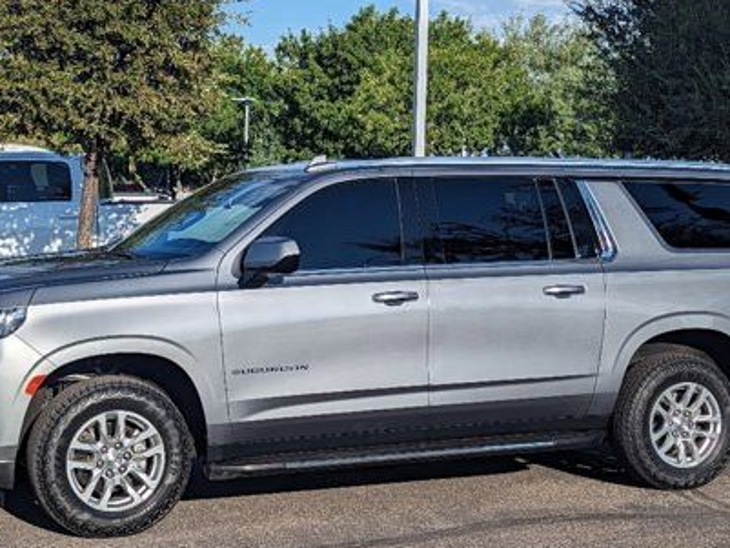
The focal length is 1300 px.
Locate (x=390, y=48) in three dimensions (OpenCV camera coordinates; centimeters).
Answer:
(109, -970, 5588)

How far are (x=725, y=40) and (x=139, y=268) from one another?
15.4 m

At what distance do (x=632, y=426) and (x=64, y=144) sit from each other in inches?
292

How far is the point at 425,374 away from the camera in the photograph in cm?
668

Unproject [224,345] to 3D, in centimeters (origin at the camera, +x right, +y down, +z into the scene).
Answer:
(-68, 34, 630)

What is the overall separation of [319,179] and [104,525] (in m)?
2.06

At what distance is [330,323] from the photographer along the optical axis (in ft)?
21.2

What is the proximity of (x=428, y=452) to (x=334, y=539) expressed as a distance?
2.74ft

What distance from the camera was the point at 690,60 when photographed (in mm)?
20037

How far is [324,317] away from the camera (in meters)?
6.47

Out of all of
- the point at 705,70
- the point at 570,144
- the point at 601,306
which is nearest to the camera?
the point at 601,306

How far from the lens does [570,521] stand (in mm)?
6517

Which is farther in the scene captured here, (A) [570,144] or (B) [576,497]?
(A) [570,144]

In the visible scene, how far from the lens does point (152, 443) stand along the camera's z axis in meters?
6.24

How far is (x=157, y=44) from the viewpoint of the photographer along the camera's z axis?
12.4 metres

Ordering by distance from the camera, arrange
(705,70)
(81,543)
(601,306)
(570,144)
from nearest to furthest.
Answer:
(81,543), (601,306), (705,70), (570,144)

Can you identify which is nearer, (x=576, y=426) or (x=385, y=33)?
(x=576, y=426)

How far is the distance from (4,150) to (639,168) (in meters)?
9.65

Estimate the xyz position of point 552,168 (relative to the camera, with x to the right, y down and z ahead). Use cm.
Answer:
(105, -59, 731)

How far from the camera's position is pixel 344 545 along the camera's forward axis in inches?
237

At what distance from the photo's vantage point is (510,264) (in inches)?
275

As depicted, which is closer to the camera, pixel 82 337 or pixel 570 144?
pixel 82 337

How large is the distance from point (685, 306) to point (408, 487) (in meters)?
1.85
